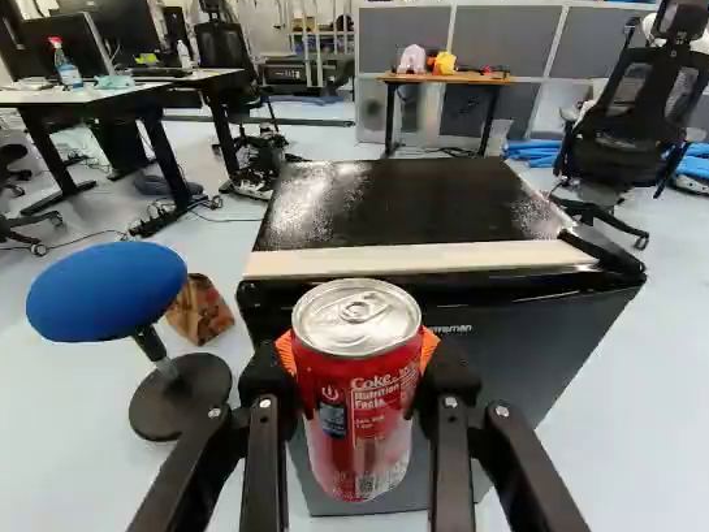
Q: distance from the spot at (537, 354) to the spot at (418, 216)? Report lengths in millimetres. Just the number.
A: 255
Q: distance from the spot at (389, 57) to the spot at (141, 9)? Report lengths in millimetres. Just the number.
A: 1897
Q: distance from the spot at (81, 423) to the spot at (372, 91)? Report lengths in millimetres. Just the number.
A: 3249
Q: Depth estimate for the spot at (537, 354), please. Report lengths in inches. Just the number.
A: 16.5
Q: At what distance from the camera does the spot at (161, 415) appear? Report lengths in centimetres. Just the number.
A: 94.2
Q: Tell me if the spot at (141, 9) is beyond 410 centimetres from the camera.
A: No.
